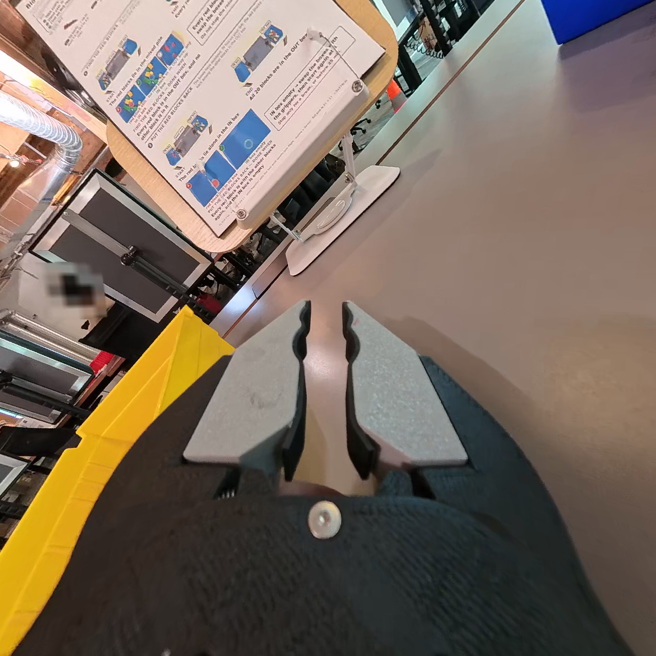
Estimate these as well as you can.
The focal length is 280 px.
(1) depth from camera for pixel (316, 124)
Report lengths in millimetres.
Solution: around 315 mm
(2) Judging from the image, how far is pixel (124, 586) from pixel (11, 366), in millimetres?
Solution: around 1043 mm
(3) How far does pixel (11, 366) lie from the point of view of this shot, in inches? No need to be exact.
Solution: around 28 in
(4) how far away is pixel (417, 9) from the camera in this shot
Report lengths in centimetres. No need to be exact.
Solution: around 71 cm
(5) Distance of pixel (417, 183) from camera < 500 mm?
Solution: yes
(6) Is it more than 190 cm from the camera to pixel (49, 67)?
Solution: yes
